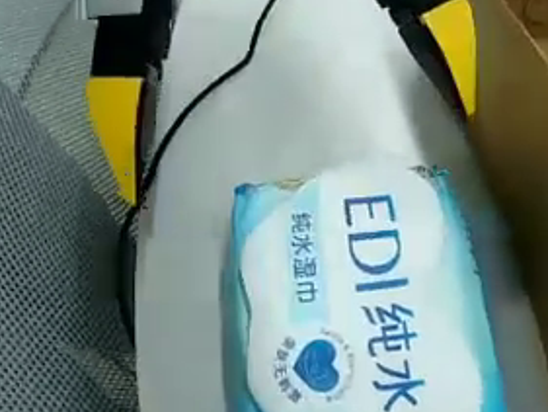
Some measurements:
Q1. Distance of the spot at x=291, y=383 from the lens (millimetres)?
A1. That's 114 mm.

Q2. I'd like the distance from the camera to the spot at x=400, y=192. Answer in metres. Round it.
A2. Around 0.14 m.

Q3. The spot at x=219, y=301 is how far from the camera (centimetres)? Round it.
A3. 20 cm.

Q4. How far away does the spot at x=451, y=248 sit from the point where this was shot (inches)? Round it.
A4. 5 in or so.

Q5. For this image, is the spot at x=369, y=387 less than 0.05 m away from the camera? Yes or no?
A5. no

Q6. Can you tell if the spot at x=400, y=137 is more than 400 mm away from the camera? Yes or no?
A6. no

